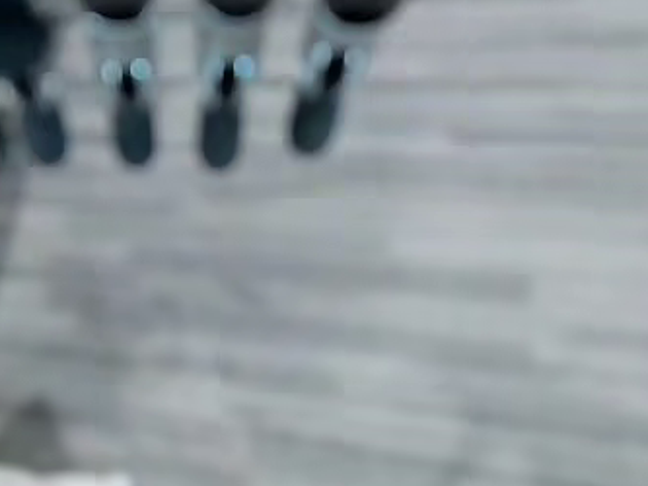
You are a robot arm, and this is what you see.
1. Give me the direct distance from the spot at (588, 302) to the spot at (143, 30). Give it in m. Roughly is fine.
Close to 0.57 m.
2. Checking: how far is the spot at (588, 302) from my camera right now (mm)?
It's about 613 mm away.
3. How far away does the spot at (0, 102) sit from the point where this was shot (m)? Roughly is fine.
About 0.10 m.
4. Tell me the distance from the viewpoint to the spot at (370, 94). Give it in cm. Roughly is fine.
I'd estimate 72 cm.
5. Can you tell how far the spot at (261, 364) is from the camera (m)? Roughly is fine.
0.61 m or so.
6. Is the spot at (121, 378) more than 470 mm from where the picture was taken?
yes
